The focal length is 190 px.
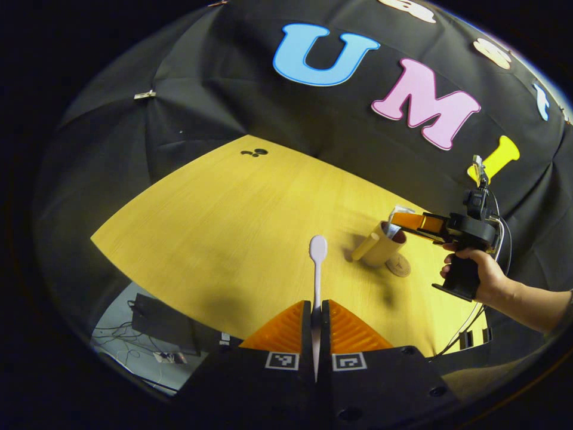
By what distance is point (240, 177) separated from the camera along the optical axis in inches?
20.77

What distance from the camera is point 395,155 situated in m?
0.61

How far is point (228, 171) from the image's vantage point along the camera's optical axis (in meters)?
0.54

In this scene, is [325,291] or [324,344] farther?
[325,291]

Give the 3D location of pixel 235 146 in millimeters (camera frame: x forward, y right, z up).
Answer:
(663, -200, 289)

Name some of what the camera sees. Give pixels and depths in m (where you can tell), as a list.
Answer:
- white toothbrush (317, 269)
- round coaster (398, 266): 0.409 m
- yellow desktop (224, 226): 0.380 m
- toothpaste (393, 229)

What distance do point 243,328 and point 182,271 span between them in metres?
0.14

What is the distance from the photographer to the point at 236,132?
2.408 ft

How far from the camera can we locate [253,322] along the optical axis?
246 millimetres

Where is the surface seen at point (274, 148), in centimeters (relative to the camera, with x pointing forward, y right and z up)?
(73.2, -5.7, 30.4)

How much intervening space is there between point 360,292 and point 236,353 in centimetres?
33.6

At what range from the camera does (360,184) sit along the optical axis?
711 millimetres

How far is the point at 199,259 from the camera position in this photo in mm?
307

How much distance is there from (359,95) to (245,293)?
2.312 ft

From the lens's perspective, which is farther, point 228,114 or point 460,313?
point 228,114

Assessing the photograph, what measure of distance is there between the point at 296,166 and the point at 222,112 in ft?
1.34

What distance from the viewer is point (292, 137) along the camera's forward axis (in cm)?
71.2
